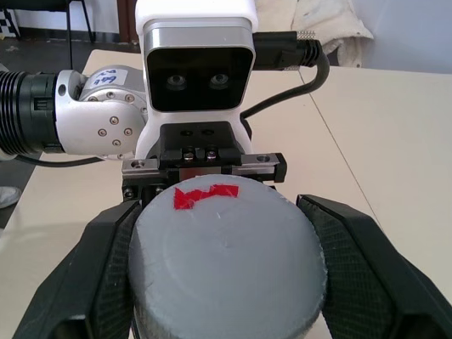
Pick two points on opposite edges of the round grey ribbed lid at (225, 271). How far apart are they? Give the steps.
Real span: about 4.6 cm
Endpoints: (129, 263), (324, 281)
Span in pixels = sqrt((324 - 129)^2 + (281 - 263)^2) = 196 px
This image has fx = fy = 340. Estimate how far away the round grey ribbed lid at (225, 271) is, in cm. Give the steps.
Distance from the camera = focal length * real span / span in pixels = 340 * 4.6 / 196 = 8.0 cm
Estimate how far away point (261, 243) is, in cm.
8.2
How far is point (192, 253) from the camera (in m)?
0.079
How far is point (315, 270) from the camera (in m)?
0.078
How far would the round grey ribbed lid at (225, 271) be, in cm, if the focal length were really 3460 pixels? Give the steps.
Distance from the camera = focal length * real span / span in pixels = 3460 * 4.6 / 196 = 81.2 cm
